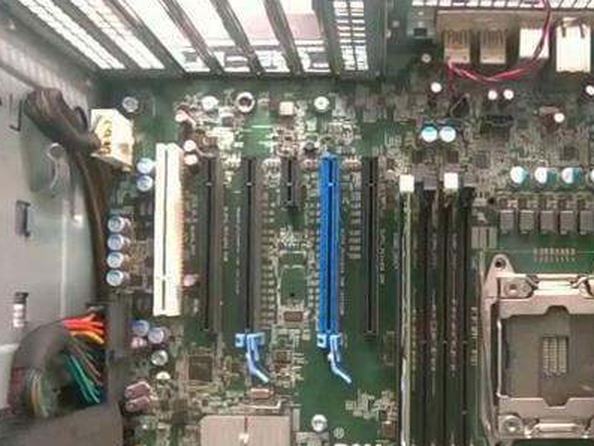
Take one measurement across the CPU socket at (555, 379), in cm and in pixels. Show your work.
Physical size: about 8.5 cm
Edge pixels: (555, 274), (555, 439)
Size in the image = 439 - 274 = 165 px
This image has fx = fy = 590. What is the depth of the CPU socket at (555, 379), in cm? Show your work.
Distance = focal length * physical size / size in the image = 590 * 8.5 / 165 = 30.4 cm
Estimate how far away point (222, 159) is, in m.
0.309
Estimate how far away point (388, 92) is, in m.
0.311
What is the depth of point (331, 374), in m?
0.307
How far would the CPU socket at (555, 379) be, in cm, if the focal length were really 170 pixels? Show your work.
Distance = focal length * physical size / size in the image = 170 * 8.5 / 165 = 8.8 cm
